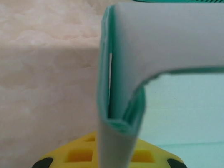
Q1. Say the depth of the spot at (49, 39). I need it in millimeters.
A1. It's 176 mm away.

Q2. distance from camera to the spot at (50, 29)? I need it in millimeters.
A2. Roughly 185 mm from the viewpoint.

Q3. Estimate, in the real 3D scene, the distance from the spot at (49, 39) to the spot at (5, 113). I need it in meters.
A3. Somewhere around 0.089 m.

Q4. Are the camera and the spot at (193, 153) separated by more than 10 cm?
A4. Yes

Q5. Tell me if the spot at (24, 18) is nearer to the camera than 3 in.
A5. No

